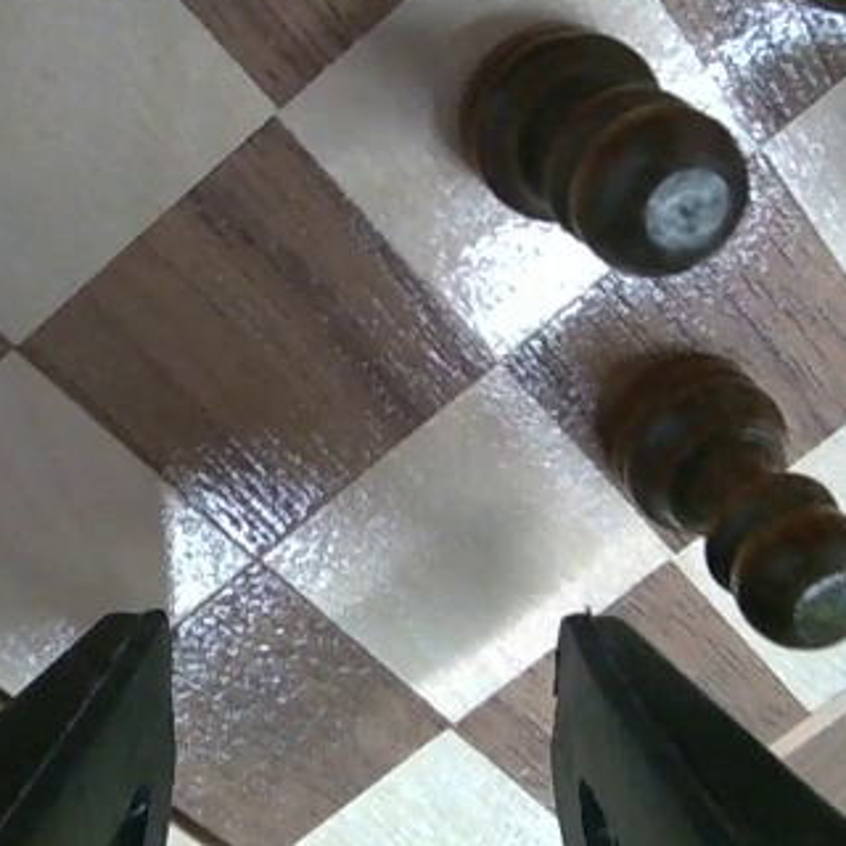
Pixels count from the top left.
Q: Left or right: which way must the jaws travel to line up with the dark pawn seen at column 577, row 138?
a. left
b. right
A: b. right
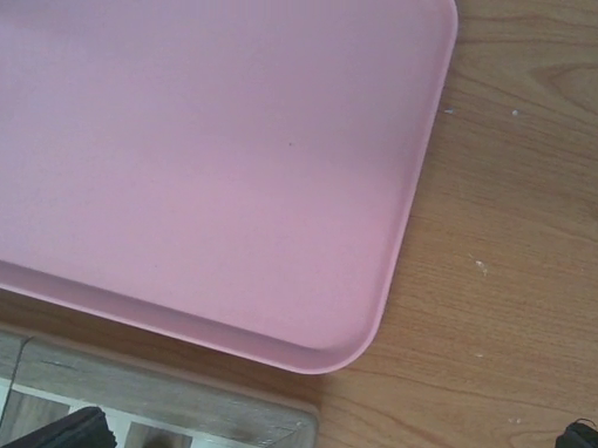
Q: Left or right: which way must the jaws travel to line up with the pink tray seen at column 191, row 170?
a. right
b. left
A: b. left
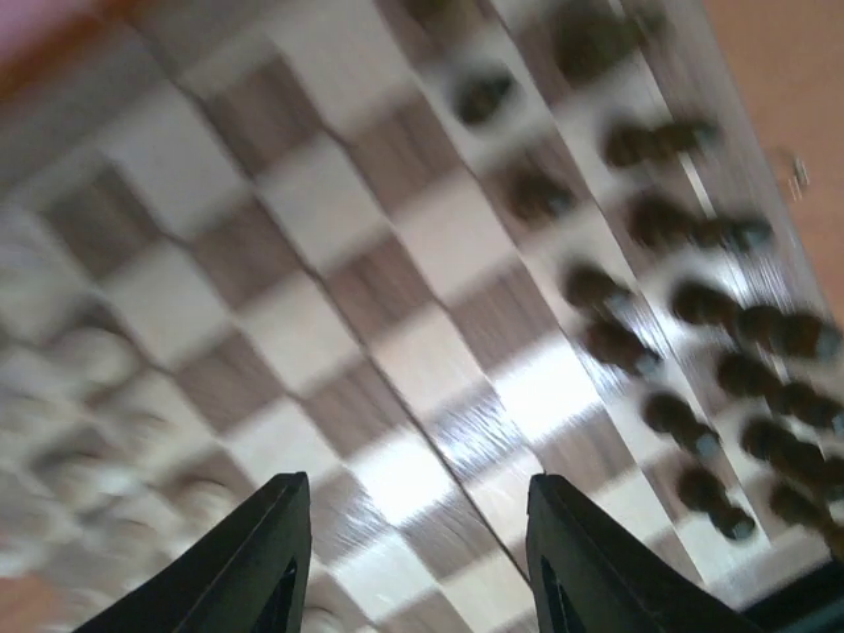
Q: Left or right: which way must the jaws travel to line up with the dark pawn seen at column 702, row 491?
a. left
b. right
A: b. right
